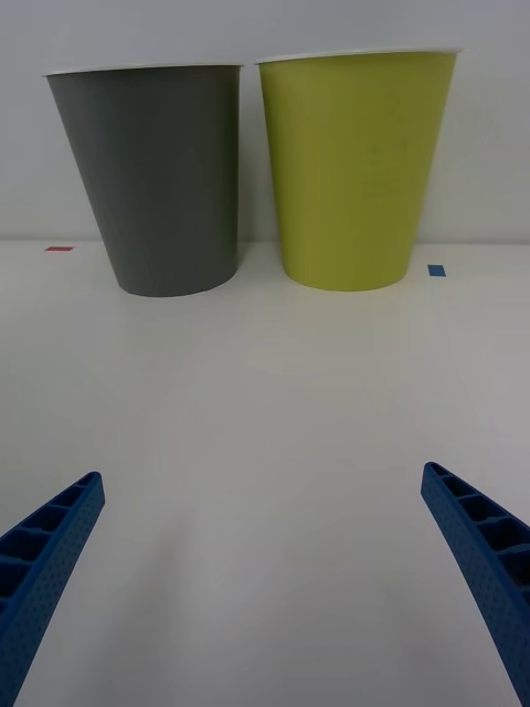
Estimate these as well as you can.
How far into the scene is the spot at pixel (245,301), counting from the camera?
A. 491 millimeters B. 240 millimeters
A
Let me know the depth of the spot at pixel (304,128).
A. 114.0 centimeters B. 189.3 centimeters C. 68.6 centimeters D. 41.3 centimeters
D
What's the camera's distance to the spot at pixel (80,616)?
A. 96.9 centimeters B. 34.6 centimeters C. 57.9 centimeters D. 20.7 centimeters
D
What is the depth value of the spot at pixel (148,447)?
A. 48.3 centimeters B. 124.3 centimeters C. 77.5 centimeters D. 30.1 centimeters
D
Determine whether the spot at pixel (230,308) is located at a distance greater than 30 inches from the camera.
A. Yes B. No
B
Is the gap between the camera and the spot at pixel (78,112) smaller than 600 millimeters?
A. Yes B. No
A
